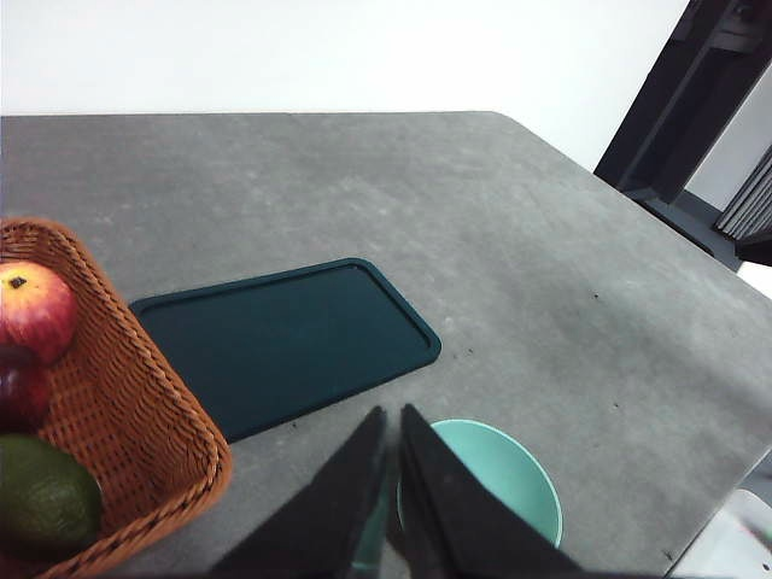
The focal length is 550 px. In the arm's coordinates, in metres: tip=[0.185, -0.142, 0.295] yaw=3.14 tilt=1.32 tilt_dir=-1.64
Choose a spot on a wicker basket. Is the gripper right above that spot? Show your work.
Wicker basket: at (127, 416)
Going straight down, the gripper lands: below the image
Gap right in the image ≈ -0.129 m
Gap up in the image ≈ 0.174 m
Image right, in the arm's axes = (cos(yaw), sin(yaw)) = (cos(3.14), sin(3.14)) = (-1.000, 0.002)
Image up, in the arm's axes = (-sin(yaw), cos(yaw)) = (-0.002, -1.000)
Move = gap right * image right + gap up * image up = -0.129 * (-1.000, 0.002) + 0.174 * (-0.002, -1.000) = (0.129, -0.174) m
Target = tip + move = (0.185, -0.142) + (0.129, -0.174) = (0.314, -0.316) m
Distance to move = sqrt(0.129^2 + (-0.174)^2) = 0.217 m
Lined up (within 0.02 m)? 0.217 >= 0.02, so no
